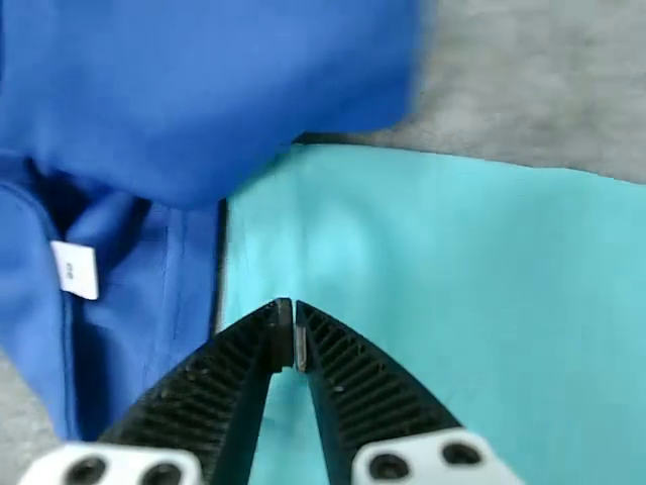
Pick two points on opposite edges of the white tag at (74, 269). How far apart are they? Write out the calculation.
Actual size ≈ 1.4 cm
Opposite edges: (72, 244), (77, 295)
Size in the image = √((77 − 72)² + (295 − 244)²) = 51 px
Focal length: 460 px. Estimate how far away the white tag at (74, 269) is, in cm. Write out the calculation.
Distance from the camera = focal length × actual size ÷ size in the image = 460 × 1.4 ÷ 51 = 12.6 cm
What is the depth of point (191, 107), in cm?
9.7
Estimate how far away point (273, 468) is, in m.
0.139
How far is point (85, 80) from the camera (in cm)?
9.8
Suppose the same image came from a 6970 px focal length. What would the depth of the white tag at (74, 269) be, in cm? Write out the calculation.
Distance from the camera = focal length × actual size ÷ size in the image = 6970 × 1.4 ÷ 51 = 191.3 cm
